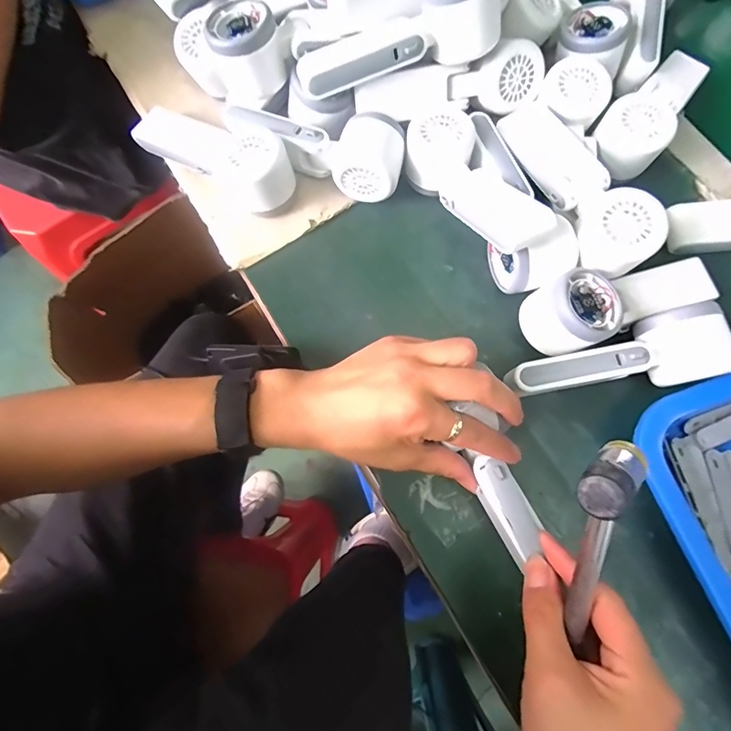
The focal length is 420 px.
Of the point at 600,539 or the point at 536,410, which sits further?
the point at 536,410

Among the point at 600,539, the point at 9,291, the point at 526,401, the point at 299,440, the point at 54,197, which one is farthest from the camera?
the point at 9,291

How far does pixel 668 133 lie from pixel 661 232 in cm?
11.6

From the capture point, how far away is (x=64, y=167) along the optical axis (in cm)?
63.4

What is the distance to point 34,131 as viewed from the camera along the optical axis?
1.771 ft

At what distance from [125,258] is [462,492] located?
0.80m

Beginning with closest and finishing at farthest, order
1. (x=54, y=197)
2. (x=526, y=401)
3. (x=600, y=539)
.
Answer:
(x=600, y=539) < (x=526, y=401) < (x=54, y=197)

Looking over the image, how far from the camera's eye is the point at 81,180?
67.3cm

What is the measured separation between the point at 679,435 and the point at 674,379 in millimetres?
47

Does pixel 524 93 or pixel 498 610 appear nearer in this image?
pixel 498 610

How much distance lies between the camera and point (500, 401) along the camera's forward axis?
0.27 m

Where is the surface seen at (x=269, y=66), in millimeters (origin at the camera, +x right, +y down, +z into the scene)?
(-82, -256, 350)

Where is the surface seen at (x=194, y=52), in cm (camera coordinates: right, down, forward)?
(-15.8, -28.9, 37.7)

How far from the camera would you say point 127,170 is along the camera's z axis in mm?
639

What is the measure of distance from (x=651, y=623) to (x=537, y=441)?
149mm

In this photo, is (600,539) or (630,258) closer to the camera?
(600,539)

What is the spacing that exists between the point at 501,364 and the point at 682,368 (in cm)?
13.1

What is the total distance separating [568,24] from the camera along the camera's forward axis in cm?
37.8

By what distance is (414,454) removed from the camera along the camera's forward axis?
280mm

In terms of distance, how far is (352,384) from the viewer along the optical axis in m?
0.28

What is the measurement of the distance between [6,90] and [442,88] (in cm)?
47.6

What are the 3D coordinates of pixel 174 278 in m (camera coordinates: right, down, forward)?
(-0.466, -0.213, 1.017)

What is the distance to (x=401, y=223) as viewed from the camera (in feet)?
1.30
